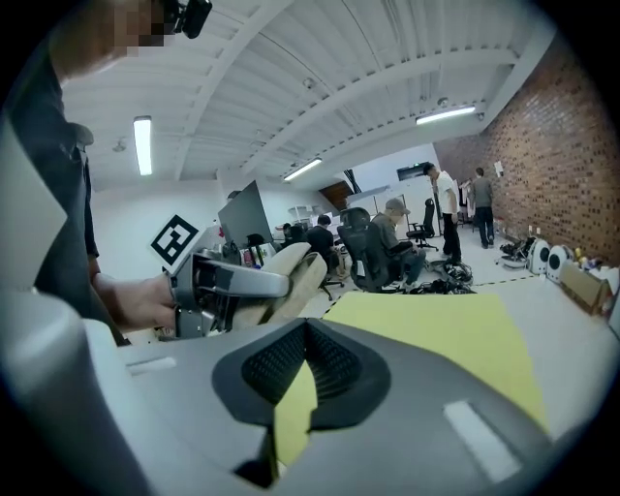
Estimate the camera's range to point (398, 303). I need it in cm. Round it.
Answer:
The depth is 46 cm.
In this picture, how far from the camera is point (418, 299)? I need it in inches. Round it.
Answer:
Maybe 17 in.
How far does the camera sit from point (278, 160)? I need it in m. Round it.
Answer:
I'd estimate 3.35 m.
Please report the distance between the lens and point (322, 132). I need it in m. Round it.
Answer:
Somewhere near 2.57 m.
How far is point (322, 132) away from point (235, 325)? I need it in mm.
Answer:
They're about 3463 mm apart.
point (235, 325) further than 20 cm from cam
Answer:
No.
